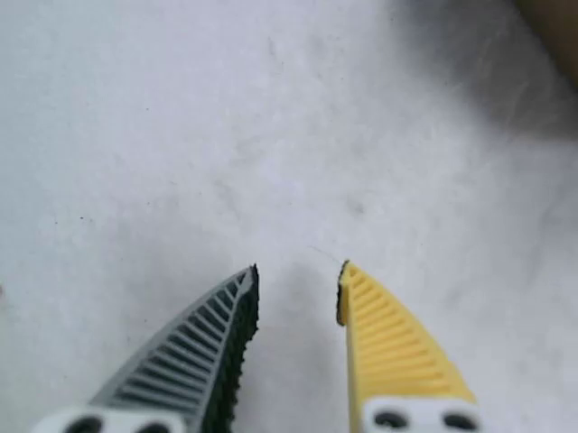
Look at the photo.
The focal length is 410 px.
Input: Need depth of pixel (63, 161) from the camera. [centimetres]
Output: about 26.0 cm
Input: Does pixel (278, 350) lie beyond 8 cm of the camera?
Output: yep
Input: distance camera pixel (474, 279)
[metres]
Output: about 0.162 m
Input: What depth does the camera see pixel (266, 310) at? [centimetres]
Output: about 19.1 cm
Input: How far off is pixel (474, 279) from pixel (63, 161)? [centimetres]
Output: about 24.6 cm
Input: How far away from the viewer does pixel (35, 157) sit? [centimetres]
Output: about 27.0 cm
